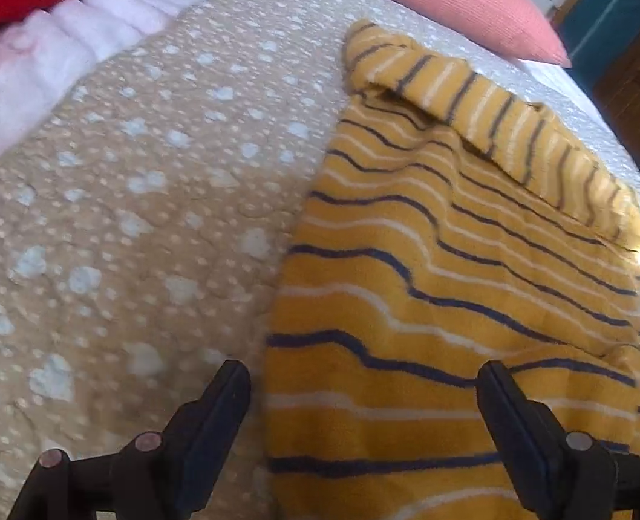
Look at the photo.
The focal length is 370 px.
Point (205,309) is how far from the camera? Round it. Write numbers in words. thirteen centimetres
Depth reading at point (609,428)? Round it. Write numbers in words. fourteen centimetres
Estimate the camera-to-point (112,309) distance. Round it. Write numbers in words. twelve centimetres
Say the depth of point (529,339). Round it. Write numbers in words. seventeen centimetres
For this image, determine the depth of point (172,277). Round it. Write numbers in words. thirteen centimetres
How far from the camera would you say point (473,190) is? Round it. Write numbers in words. twenty-four centimetres
